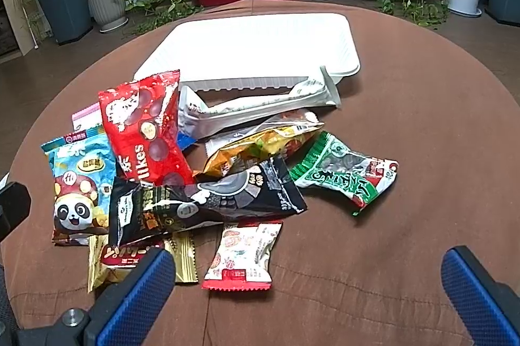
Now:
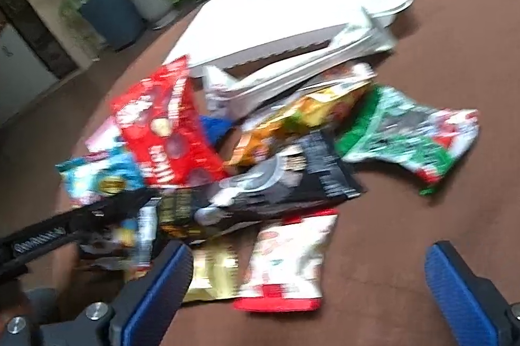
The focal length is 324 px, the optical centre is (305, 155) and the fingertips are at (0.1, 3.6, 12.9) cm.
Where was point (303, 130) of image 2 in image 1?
[263, 156]
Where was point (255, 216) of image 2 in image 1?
[219, 217]
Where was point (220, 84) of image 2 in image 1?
[194, 105]
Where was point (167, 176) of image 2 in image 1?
[145, 174]
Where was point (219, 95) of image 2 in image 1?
[191, 114]
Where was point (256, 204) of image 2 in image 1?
[227, 206]
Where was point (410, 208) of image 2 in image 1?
[343, 225]
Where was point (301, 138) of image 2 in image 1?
[261, 162]
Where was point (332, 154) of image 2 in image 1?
[286, 178]
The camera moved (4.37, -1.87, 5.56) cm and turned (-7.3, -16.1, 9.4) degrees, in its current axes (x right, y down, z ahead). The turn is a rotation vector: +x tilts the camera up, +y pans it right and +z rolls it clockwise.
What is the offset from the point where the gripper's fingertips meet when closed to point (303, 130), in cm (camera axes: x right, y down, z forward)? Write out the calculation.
Same point in image 1: (263, 156)
Lens distortion: small
With the camera's turn undone = (263, 156) rotated by (7.3, 16.1, -9.4) degrees = (352, 114)
Shift in x = 352 - 303 = 49 px
Pixels from centre = 352 - 305 = 47 px
Depth = (focal length × move right - pixels from centre × move ahead) / shift = (324 × 4.37 - 47 × 5.56) / 49 = (1415.88 - 261.32) / 49 = 1154.56 / 49 = 23.6 cm
Right of the camera = (x - centre x) × depth / focal length = (303 - 305) × 23.6 / 324 = -0.1 cm
Down from the camera = (y - centre y) × depth / focal length = (130 - 155) × 23.6 / 324 = -1.8 cm
Offset = (right, down, depth) - fingertips = (-0.1, -1.8, 23.6) - (0.1, 3.6, 12.9) = (-0.2, -5.4, 10.7) cm
Would the fingertips close on that exact spot? no
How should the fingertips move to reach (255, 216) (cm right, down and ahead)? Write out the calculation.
Same point in image 1: (219, 217)
Lens distortion: small
With the camera's turn undone = (219, 217) rotated by (7.3, 16.1, -9.4) degrees = (320, 179)
Shift in x = 320 - 255 = 65 px
Pixels from centre = 320 - 305 = 15 px
Depth = (focal length × move right - pixels from centre × move ahead) / shift = (324 × 4.37 - 15 × 5.56) / 65 = (1415.88 - 83.4) / 65 = 1332.48 / 65 = 20.5 cm
Right of the camera = (x - centre x) × depth / focal length = (255 - 305) × 20.5 / 324 = -3.2 cm
Down from the camera = (y - centre y) × depth / focal length = (216 - 155) × 20.5 / 324 = 3.9 cm
Offset = (right, down, depth) - fingertips = (-3.2, 3.9, 20.5) - (0.1, 3.6, 12.9) = (-3.3, 0.3, 7.6) cm
Would the fingertips close on that exact spot? no
